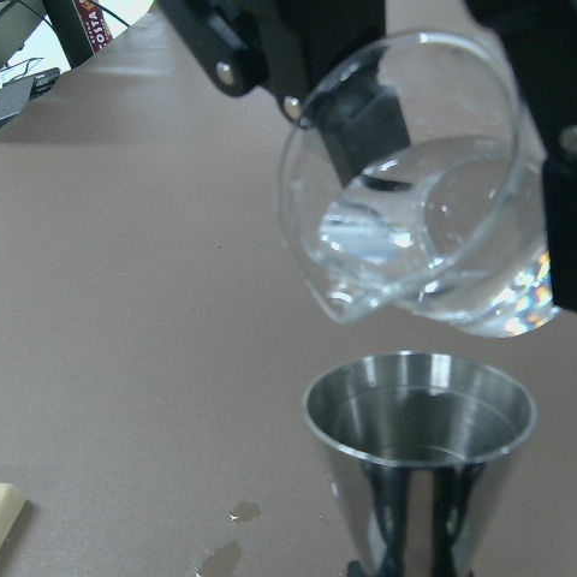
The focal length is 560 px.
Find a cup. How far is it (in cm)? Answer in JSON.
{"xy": [420, 432], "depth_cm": 13.0}
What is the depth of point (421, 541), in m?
0.107
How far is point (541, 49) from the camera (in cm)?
8.1
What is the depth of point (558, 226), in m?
0.102
